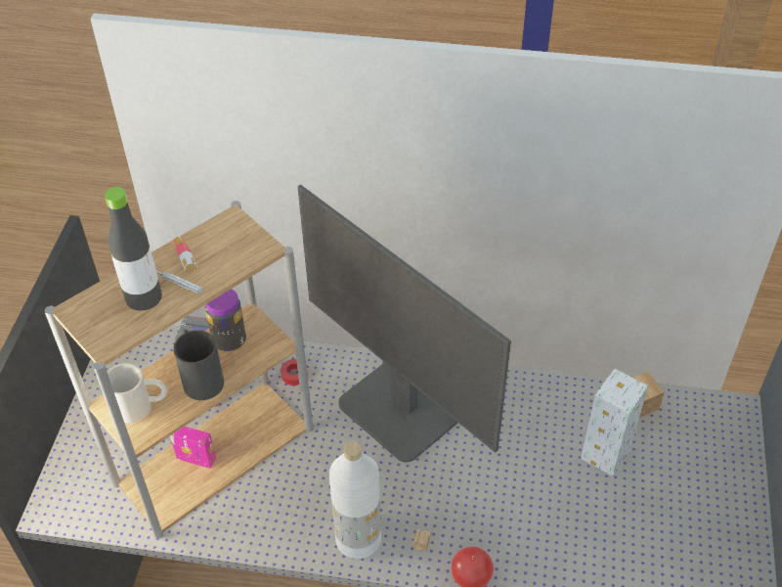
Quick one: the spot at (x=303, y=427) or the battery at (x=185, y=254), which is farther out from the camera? the spot at (x=303, y=427)
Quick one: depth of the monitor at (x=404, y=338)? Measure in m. around 2.03 metres
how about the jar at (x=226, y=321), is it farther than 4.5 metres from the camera no
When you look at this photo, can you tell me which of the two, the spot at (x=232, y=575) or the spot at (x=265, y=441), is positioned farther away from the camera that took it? the spot at (x=232, y=575)
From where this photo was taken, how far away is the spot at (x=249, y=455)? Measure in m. around 2.16 metres
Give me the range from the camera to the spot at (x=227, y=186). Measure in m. around 2.49 metres
